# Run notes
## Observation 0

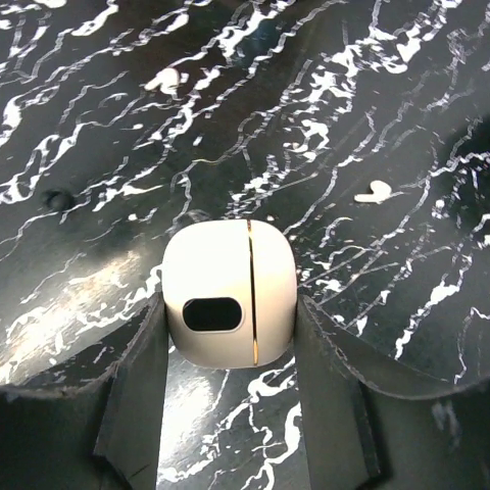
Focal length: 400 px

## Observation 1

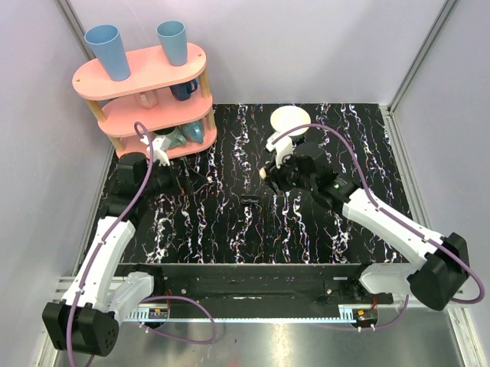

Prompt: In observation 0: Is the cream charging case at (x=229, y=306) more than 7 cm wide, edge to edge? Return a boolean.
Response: False

